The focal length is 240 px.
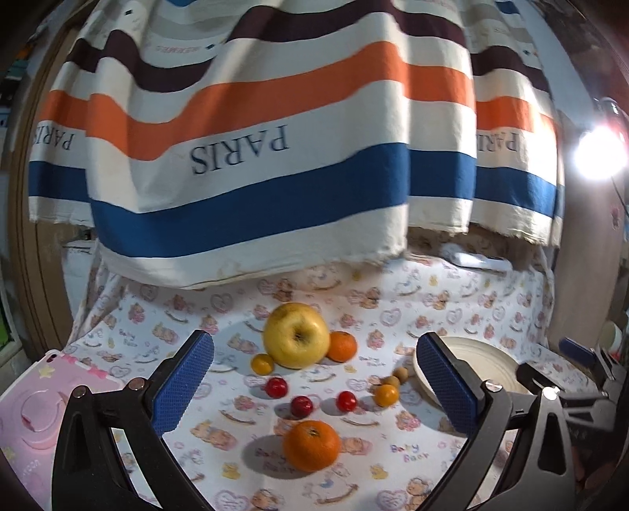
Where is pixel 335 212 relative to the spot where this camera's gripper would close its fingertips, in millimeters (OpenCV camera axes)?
(24, -88, 125)

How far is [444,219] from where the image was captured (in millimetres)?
284

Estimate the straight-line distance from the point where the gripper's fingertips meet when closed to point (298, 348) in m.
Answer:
0.163

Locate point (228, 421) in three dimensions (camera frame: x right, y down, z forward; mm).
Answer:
(-88, 166, 201)

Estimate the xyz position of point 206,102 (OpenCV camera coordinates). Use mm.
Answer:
(-126, -188, 218)

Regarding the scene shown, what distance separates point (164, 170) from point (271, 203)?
0.144m

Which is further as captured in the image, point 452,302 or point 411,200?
point 452,302

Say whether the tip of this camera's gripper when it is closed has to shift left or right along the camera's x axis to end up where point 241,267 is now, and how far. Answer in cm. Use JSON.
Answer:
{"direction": "left", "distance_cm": 8.2}

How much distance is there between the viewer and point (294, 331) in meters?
0.282

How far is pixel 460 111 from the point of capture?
0.788ft

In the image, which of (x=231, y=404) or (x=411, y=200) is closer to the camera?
(x=231, y=404)

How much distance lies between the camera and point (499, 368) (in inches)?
10.94

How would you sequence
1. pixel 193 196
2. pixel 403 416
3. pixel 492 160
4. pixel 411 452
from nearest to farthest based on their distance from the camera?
pixel 411 452 → pixel 403 416 → pixel 193 196 → pixel 492 160

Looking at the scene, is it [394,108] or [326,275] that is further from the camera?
[326,275]

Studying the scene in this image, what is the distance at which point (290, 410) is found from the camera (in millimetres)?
223

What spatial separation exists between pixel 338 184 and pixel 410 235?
27.2cm

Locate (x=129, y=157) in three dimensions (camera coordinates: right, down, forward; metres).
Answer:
(-0.250, -0.142, 0.234)

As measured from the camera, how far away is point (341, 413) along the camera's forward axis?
0.760ft

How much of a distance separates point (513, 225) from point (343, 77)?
0.352m

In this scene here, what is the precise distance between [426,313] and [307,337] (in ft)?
0.709

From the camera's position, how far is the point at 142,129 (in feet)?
0.759

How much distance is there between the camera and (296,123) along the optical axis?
25.2cm

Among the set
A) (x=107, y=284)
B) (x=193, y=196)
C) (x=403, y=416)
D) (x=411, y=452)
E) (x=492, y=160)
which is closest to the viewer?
(x=411, y=452)

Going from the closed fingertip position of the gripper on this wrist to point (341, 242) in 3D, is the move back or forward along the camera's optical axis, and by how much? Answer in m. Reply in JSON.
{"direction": "forward", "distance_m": 0.120}

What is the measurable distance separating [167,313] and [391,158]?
0.375 metres

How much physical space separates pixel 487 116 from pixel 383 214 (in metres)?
0.363

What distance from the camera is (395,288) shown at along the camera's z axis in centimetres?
35.4
